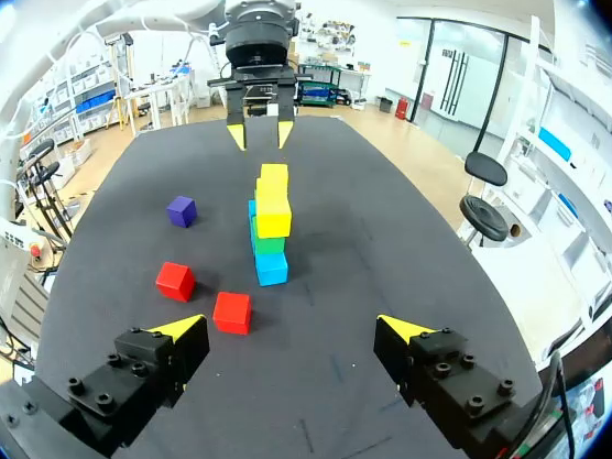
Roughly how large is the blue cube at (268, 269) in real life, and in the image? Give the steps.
Physical size ≈ 3.3 cm
Edges: (256, 270), (288, 268)
Size in the image = sqrt((288 - 256)^2 + (270 - 268)^2) = 32 px
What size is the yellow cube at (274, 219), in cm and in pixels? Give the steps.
Physical size ≈ 3.7 cm
Edges: (274, 197), (274, 237)
Size in the image = 237 - 197 = 40 px
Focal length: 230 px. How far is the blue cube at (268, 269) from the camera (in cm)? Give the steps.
Distance = focal length * physical size / size in the image = 230 * 3.3 / 32 = 23.7 cm
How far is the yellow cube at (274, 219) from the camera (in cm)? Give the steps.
Distance = focal length * physical size / size in the image = 230 * 3.7 / 40 = 21.3 cm
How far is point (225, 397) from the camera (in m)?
0.163
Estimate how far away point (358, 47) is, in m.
3.259
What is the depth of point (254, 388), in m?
0.174
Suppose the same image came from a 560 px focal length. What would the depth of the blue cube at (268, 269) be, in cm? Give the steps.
Distance = focal length * physical size / size in the image = 560 * 3.3 / 32 = 57.8 cm
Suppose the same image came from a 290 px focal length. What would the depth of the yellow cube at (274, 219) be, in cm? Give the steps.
Distance = focal length * physical size / size in the image = 290 * 3.7 / 40 = 26.8 cm
